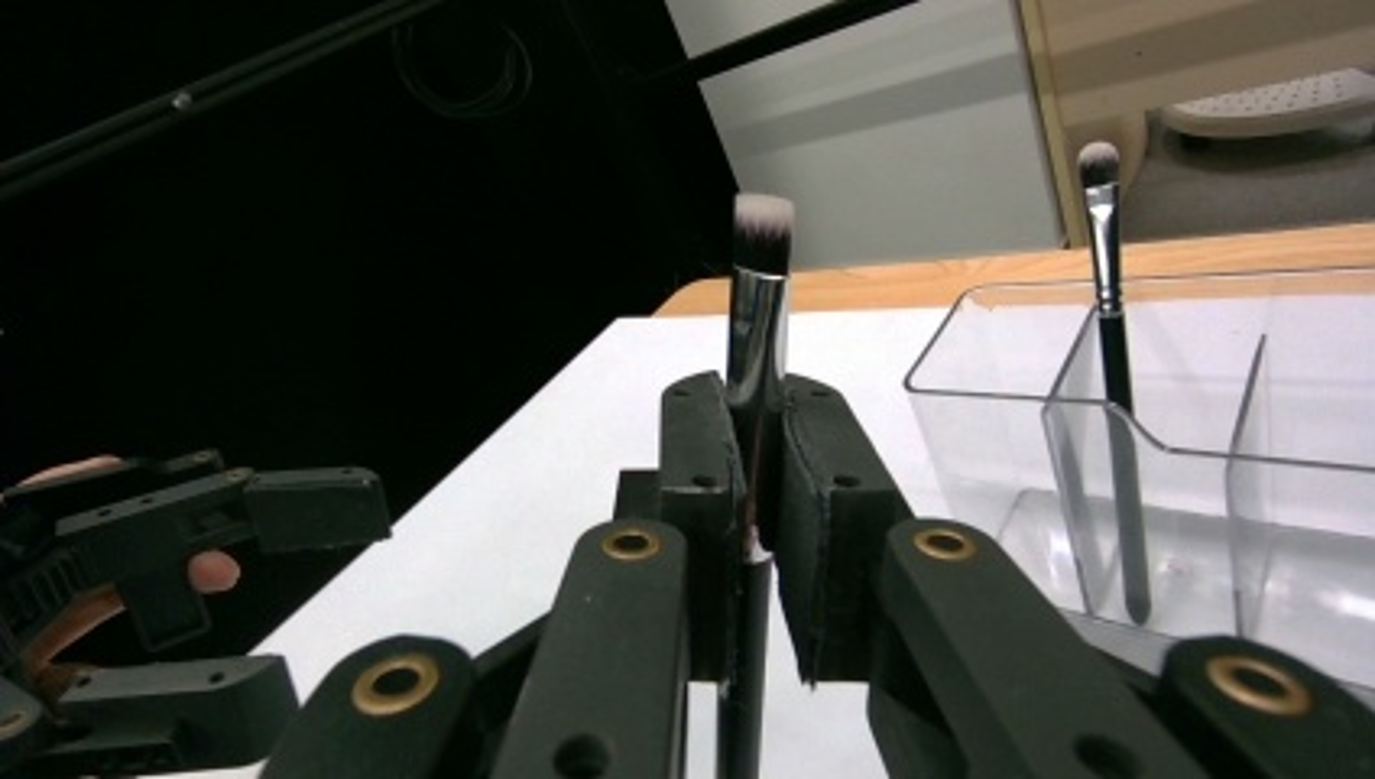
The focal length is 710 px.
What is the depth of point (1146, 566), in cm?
21.0
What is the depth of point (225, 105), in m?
1.106
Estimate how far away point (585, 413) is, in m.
0.536
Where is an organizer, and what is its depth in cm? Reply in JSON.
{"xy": [1253, 355], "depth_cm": 20.8}
